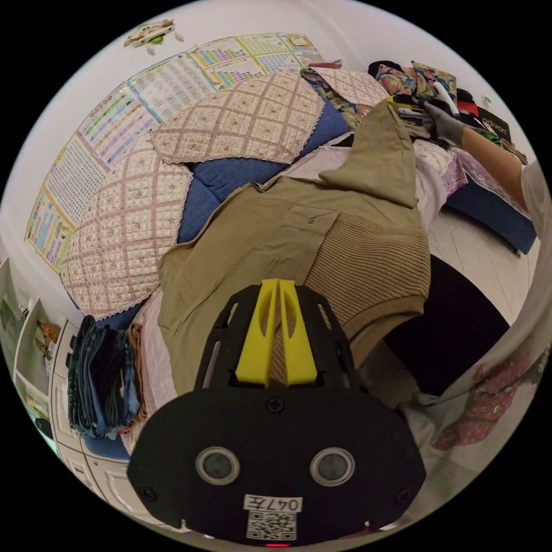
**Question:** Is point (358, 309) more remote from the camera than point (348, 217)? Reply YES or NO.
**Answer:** NO

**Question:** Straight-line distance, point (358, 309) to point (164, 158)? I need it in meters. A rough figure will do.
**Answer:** approx. 1.72 m

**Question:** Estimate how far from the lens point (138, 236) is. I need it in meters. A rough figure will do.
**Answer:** approx. 0.98 m

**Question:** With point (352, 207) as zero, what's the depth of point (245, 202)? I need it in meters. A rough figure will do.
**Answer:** approx. 0.50 m

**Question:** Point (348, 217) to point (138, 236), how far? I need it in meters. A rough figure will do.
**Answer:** approx. 1.48 m

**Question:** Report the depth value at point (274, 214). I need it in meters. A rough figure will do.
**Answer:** approx. 0.93 m

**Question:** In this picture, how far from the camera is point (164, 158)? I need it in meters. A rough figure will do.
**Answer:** approx. 0.93 m

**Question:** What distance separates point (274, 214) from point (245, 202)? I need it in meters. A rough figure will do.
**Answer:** approx. 0.42 m

